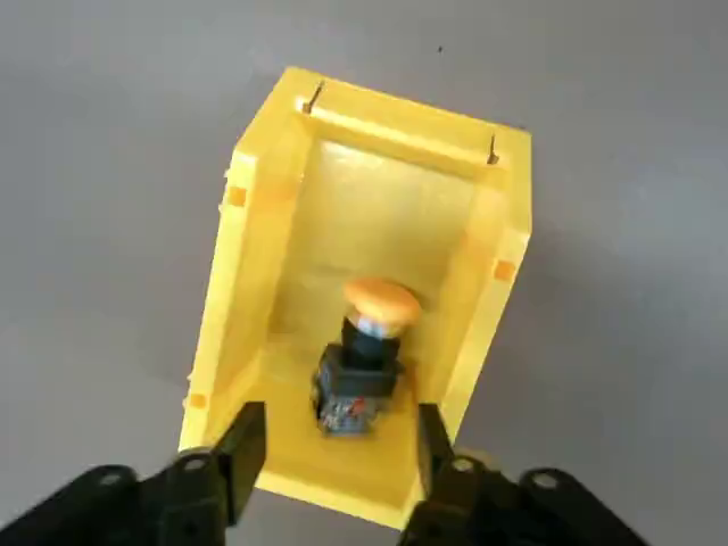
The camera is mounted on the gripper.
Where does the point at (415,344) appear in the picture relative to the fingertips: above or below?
above
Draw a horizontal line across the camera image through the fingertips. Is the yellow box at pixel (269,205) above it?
yes
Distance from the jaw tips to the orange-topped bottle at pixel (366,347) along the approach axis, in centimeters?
approx. 6.8 cm
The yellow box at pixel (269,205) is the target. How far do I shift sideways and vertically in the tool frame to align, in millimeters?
34 mm left and 78 mm up
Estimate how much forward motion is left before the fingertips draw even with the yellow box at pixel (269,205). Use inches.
approx. 1.7 in
